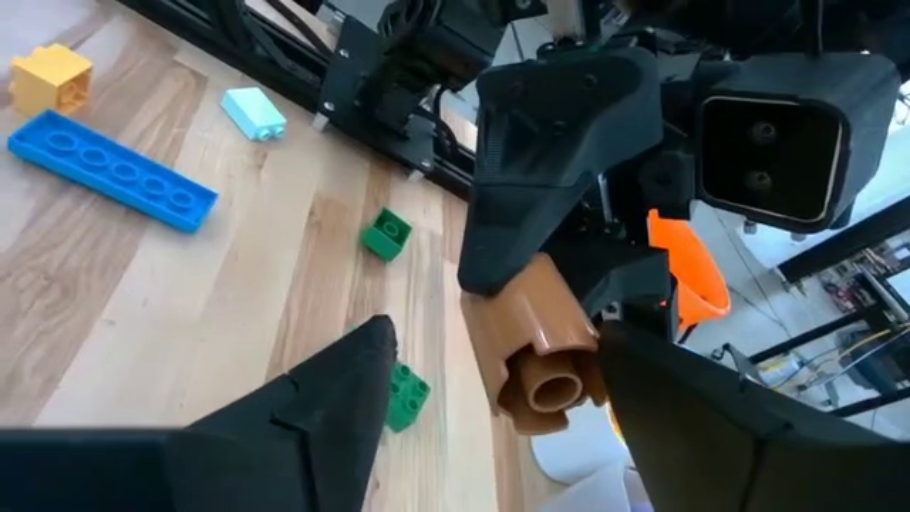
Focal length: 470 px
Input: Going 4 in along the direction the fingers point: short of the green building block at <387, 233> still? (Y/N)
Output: Y
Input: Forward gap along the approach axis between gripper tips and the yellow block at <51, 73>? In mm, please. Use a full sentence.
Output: For the fingertips to be even with the yellow block at <51, 73>, the arm must advance 176 mm.
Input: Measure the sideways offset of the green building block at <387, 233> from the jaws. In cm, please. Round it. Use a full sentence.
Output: The lateral move that lines the hand up with the green building block at <387, 233> is 7 cm left.
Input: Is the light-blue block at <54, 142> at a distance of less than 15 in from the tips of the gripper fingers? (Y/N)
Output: Y
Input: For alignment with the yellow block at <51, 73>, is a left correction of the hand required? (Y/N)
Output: Y
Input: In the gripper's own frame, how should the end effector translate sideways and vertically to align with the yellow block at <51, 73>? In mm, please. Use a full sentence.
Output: The in-plane displacement from the gripper axis to the yellow block at <51, 73> amounts to 232 mm left and 62 mm up.
